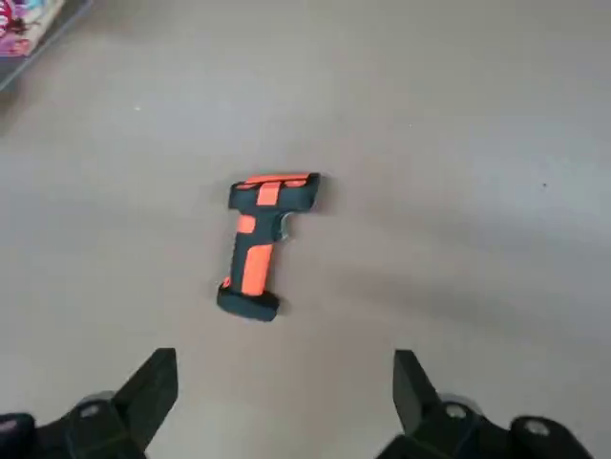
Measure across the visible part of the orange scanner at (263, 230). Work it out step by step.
Actual size ≈ 17.5 cm
Opposite edges: (242, 315), (277, 175)
Size in the image = √((277 − 242)² + (315 − 175)²) = 144 px
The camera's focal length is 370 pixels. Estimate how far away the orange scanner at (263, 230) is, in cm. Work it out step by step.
Distance = focal length × actual size ÷ size in the image = 370 × 17.5 ÷ 144 = 45.0 cm
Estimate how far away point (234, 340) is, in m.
0.512
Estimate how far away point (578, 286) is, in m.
0.458
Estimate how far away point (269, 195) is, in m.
0.412
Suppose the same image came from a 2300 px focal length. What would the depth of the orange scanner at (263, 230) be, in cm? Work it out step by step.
Distance = focal length × actual size ÷ size in the image = 2300 × 17.5 ÷ 144 = 279.5 cm
